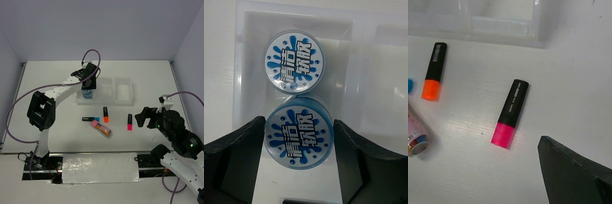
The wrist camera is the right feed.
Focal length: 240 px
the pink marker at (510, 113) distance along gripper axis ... 14.4 centimetres
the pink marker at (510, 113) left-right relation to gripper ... right
